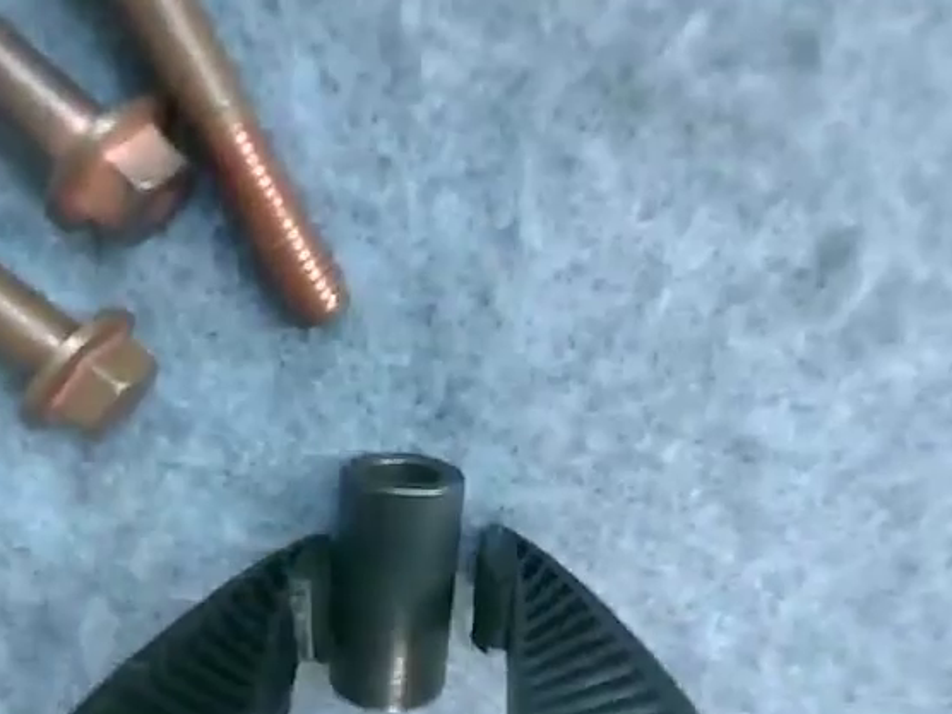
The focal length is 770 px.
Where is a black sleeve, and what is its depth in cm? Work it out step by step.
Pixel: (396, 514)
Opposite edges: (376, 708), (405, 454)
Size in the image = √((405 − 376)² + (708 − 454)²) = 256 px
True size ≈ 3.7 cm
Depth = focal length × true size / size in the image = 770 × 3.7 / 256 = 11.1 cm
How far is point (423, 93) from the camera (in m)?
0.101
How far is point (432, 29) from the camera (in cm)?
9.9
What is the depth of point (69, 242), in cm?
10.5
